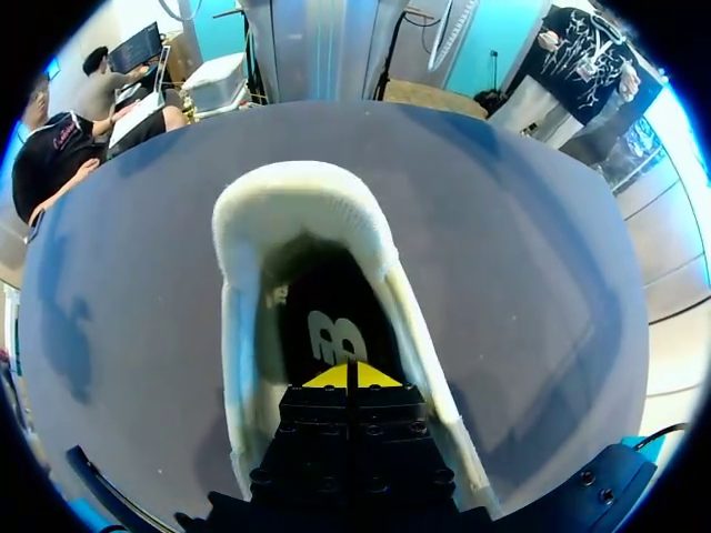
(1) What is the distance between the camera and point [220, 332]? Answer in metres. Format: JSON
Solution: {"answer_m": 0.146}
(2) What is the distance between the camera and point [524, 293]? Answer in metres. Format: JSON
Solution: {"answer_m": 0.179}
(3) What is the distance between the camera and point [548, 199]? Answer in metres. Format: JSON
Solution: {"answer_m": 0.230}
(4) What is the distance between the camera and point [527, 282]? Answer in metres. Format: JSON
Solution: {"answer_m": 0.183}
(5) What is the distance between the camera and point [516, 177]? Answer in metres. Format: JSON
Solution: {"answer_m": 0.231}
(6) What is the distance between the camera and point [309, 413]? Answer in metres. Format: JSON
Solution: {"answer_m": 0.072}
